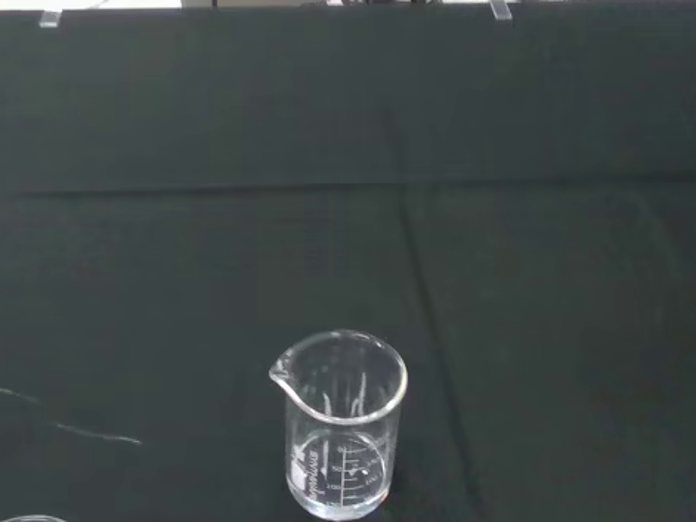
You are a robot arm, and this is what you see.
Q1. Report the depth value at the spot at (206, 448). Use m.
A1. It's roughly 0.566 m from the lens.

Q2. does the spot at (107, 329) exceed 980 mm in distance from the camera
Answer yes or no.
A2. No

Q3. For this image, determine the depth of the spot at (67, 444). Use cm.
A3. About 56.3 cm from the camera.

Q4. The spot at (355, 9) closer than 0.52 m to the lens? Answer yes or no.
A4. No

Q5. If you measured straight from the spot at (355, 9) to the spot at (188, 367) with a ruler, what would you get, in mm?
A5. Estimated: 548 mm.

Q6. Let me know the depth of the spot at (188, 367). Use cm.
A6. Its depth is about 61.4 cm.

